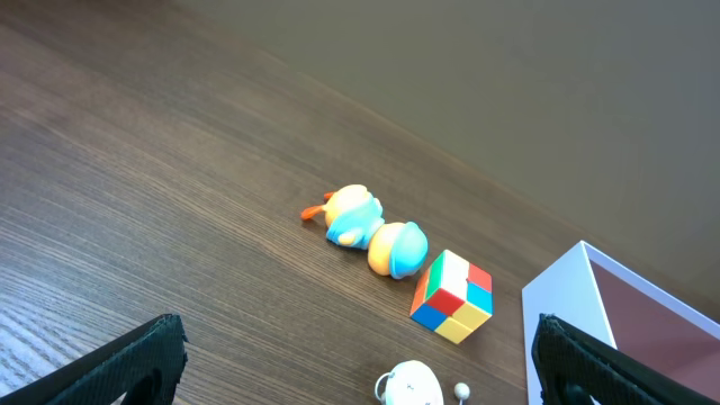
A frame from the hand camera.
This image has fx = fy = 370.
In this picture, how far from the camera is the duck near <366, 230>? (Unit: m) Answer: 0.336 m
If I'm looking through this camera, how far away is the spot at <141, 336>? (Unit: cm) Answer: 7.8 cm
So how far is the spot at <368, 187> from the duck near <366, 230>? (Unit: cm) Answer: 11.6 cm
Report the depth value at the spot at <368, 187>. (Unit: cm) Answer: 44.4 cm
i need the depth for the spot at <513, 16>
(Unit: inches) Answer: 20.0 in
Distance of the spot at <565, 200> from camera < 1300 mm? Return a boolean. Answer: True
